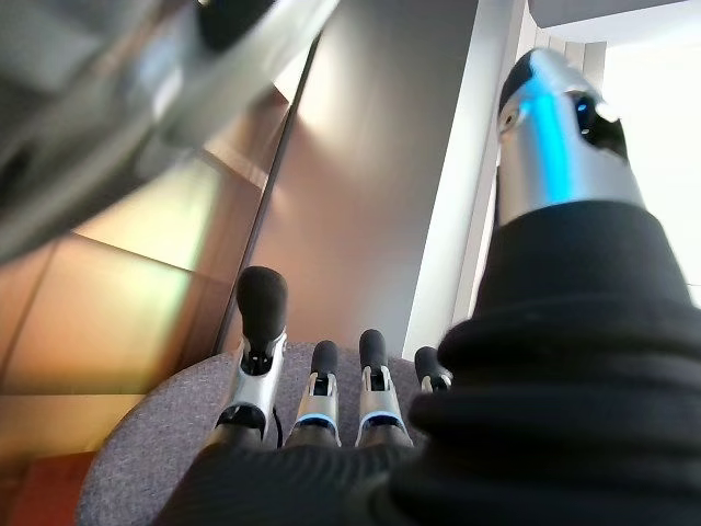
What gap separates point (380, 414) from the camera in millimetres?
98

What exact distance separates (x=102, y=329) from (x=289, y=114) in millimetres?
966

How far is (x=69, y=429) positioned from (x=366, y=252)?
0.940 metres

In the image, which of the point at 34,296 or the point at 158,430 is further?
the point at 34,296

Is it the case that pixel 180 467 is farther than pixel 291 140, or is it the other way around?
pixel 291 140

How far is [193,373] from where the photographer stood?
63.1 cm

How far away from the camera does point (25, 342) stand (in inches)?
31.70

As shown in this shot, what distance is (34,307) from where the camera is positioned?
0.815 metres

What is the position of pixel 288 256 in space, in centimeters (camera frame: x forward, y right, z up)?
(116.1, -19.0, 3.8)

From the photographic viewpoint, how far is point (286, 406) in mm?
737

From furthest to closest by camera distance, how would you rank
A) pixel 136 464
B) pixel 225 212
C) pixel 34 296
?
1. pixel 225 212
2. pixel 34 296
3. pixel 136 464

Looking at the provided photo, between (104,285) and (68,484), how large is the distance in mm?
541

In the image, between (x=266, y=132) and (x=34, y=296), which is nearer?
(x=34, y=296)

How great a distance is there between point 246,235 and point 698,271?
1.700m

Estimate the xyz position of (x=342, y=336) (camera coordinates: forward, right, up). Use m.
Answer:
(0.999, -0.003, -0.207)

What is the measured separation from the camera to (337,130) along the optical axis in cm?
116.6

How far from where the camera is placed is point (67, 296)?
34.08 inches

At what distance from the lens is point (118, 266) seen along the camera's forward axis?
0.953 meters

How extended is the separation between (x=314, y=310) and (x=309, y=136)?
639 millimetres

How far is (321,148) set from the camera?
118.7 cm

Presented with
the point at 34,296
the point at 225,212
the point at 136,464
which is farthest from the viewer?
the point at 225,212

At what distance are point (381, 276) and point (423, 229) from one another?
182 millimetres

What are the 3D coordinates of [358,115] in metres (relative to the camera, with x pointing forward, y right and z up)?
(1.134, 0.052, 0.518)
